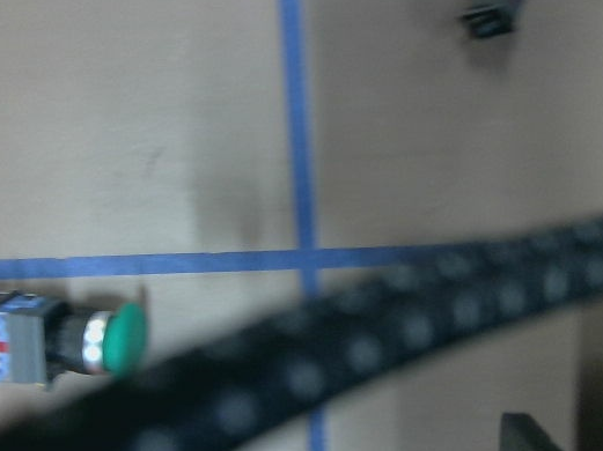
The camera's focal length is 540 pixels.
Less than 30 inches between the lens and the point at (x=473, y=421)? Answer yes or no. Yes
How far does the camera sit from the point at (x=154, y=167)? About 10.2 inches
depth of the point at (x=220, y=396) About 5.3 inches
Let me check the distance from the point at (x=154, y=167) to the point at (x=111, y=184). About 0.9 inches
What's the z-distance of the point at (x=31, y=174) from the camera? About 10.1 inches
